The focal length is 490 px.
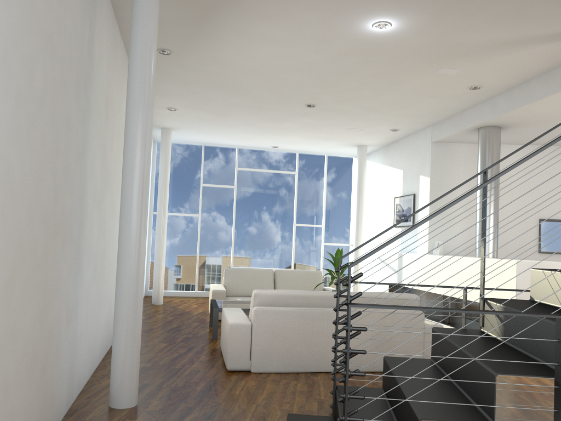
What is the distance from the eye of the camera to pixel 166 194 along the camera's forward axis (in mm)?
6633

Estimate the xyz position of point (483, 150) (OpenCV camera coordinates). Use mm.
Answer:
(2099, -752, 5023)

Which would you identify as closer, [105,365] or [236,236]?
[105,365]

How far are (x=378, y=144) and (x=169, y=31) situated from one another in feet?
13.8

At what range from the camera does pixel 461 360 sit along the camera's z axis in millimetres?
2008

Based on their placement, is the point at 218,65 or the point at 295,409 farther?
the point at 218,65

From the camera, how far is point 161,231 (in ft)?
21.6

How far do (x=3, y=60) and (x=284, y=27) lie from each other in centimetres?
233

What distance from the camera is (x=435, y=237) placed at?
5835mm

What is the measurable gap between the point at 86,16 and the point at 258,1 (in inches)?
42.8

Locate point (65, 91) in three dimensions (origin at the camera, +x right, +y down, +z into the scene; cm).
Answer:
(-93, -57, 211)

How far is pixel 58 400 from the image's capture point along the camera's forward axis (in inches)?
89.4

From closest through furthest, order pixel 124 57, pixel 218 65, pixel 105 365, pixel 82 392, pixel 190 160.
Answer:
1. pixel 82 392
2. pixel 105 365
3. pixel 124 57
4. pixel 218 65
5. pixel 190 160

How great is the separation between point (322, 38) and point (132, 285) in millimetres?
2216

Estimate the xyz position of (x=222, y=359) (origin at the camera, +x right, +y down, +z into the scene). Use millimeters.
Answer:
(-438, 1035, 3680)

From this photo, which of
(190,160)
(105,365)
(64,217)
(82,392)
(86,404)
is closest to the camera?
(64,217)

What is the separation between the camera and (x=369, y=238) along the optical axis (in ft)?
25.1

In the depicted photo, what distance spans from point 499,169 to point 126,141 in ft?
12.8

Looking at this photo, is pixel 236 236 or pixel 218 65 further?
pixel 236 236

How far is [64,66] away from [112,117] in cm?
140

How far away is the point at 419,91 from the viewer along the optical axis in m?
4.64

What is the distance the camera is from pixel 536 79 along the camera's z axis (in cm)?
414

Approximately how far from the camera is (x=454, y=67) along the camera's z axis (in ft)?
13.1
